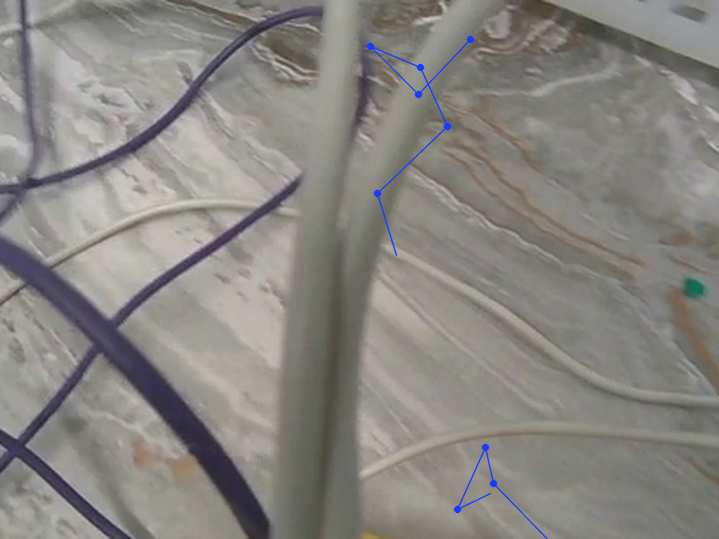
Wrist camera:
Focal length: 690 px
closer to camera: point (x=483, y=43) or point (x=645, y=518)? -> point (x=645, y=518)
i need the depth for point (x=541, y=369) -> 11.4 centimeters
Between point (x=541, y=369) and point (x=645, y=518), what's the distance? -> 2.6 centimeters
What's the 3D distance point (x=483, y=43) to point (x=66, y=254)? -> 9.8 centimeters
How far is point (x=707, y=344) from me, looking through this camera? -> 11.5 centimeters
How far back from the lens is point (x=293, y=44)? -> 15.5 centimeters
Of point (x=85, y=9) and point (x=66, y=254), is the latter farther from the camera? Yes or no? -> no
